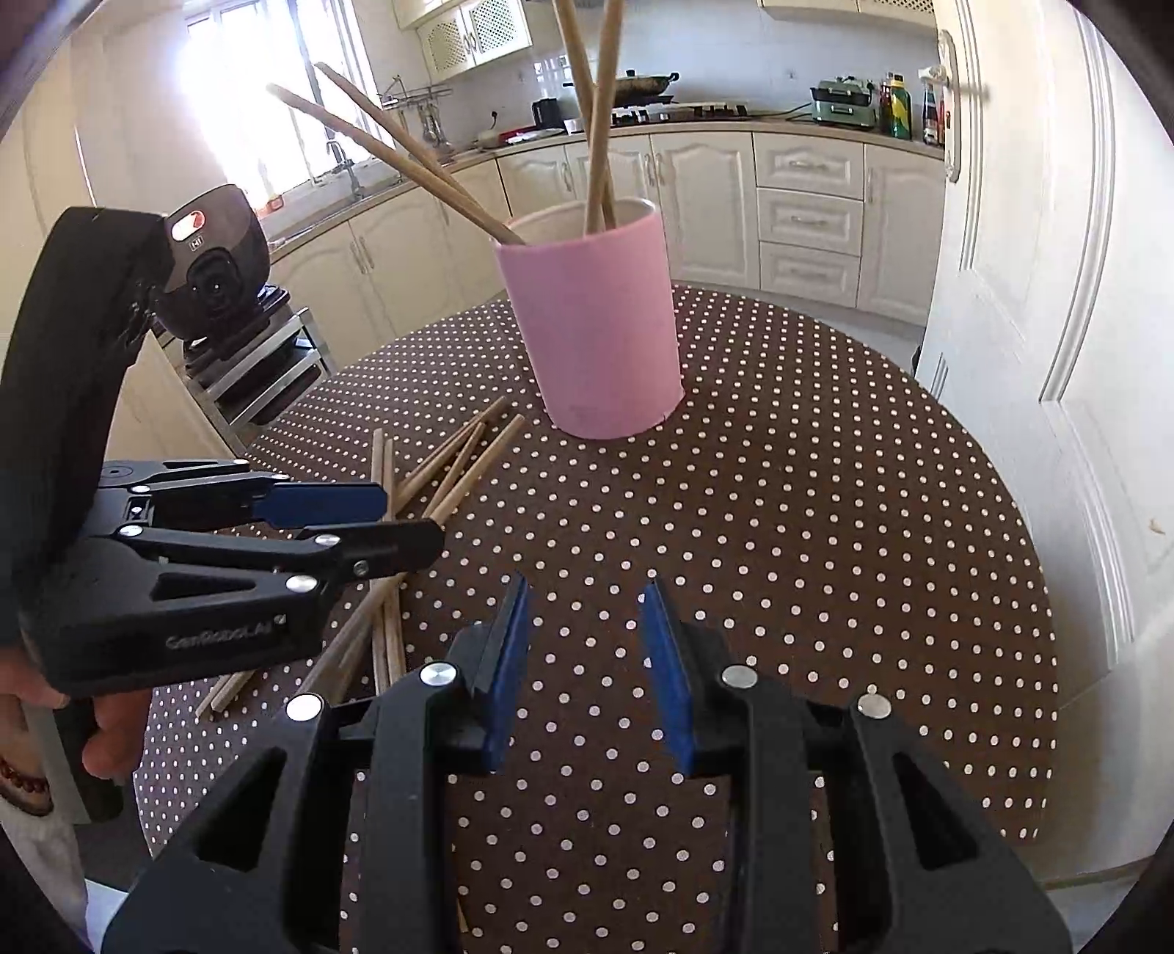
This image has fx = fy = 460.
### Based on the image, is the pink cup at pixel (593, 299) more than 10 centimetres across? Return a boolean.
False

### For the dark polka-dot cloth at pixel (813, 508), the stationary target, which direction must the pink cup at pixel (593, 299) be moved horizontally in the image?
Right

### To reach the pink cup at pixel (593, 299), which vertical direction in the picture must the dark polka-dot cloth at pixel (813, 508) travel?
Up

